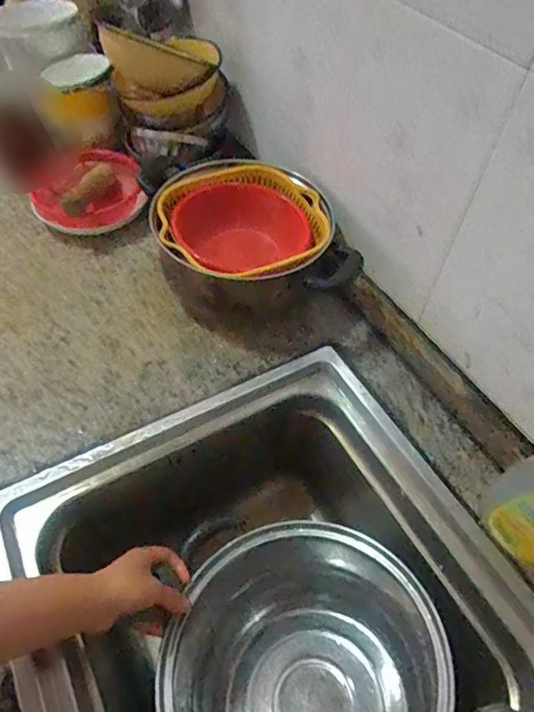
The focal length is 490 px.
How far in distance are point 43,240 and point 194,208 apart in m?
0.283

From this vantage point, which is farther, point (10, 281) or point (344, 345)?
point (10, 281)

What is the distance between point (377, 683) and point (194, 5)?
1034 millimetres

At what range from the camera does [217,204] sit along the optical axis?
0.681 meters

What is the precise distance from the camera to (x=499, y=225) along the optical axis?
46.1cm

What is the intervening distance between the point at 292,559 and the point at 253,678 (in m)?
0.166

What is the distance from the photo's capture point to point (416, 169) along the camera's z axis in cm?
53.2

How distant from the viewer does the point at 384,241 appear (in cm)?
61.6

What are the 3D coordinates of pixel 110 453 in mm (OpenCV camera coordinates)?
(-177, 110, 551)

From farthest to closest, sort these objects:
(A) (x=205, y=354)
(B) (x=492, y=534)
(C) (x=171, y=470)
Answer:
1. (A) (x=205, y=354)
2. (C) (x=171, y=470)
3. (B) (x=492, y=534)

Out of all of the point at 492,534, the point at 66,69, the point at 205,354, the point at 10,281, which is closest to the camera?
the point at 492,534

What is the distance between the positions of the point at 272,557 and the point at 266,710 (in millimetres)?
183

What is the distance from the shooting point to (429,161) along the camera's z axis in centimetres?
51.0

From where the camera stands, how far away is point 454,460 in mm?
560

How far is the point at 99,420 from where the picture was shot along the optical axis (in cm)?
58.4

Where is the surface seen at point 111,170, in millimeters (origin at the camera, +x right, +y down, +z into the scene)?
(-259, -309, 813)

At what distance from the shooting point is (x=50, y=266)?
2.461 feet

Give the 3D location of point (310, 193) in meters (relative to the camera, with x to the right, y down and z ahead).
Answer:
(0.061, -0.225, 0.674)

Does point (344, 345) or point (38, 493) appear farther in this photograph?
point (344, 345)

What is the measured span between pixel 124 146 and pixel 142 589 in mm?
672

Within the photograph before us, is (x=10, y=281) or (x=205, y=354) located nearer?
(x=205, y=354)

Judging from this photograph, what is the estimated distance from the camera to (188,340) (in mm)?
667

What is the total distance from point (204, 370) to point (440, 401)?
0.986 ft
